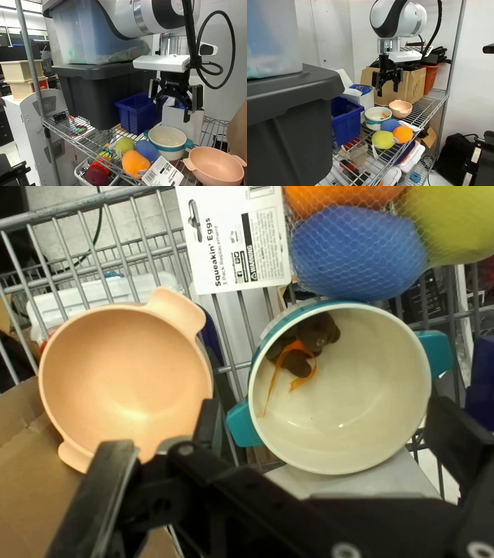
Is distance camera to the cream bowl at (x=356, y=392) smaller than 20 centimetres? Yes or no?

No

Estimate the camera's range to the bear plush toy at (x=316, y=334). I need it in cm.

Roughly 27.5 centimetres from the viewpoint.

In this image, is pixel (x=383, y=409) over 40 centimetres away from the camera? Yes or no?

No

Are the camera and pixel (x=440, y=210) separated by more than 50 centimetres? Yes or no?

No

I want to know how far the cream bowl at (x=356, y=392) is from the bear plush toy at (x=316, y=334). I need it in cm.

7.4 centimetres

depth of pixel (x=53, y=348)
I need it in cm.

It's roughly 26.1 centimetres from the lens.

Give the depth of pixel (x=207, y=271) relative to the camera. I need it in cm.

The camera is 27.8 centimetres from pixel (x=207, y=271).

